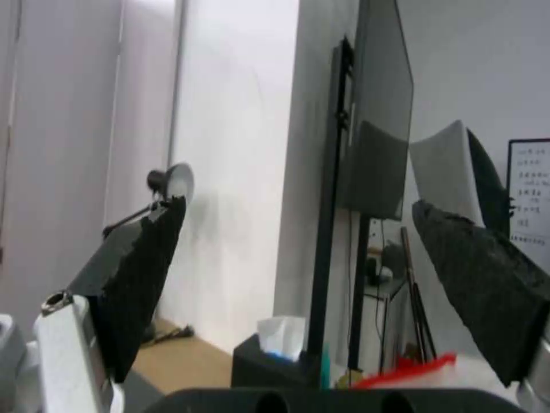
Q1. Find the distance between the spot at (77,327) and the camera. Give it in inches. Round it.
A1. 3 in

Q2. How far does the spot at (162,105) lie from the point of view of this shot? Give it in inches. Round it.
A2. 44 in

Q3. Please report the distance between the lens and the spot at (124,303). Give it in inches. Round it.
A3. 3 in

Q4. I'd like to know the distance between the spot at (491,39) and the spot at (124,303). Give it in inches. Round it.
A4. 133 in

Q5. Which of the spot at (201,332) and the spot at (491,39) is at the greater distance from the camera?
A5. the spot at (491,39)

Q6. Camera distance of the spot at (145,166)? Give it in inches. Round it.
A6. 45 in

